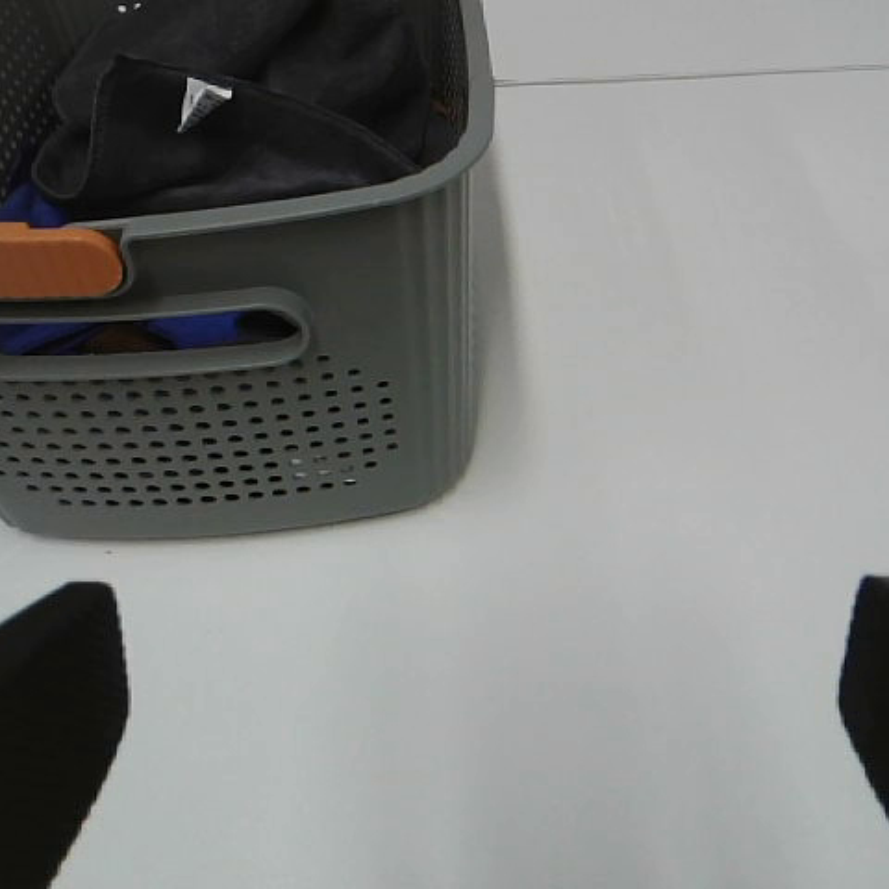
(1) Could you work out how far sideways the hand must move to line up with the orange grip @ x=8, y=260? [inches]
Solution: Left: 5.6 in.
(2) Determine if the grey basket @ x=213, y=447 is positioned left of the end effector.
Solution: Yep.
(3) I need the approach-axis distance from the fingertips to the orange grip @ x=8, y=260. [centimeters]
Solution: Approx. 17.6 cm.
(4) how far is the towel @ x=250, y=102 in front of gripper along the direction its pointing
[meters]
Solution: Approx. 0.392 m.
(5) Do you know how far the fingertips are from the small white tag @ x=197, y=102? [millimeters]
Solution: Approx. 397 mm.
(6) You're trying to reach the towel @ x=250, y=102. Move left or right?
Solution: Left.
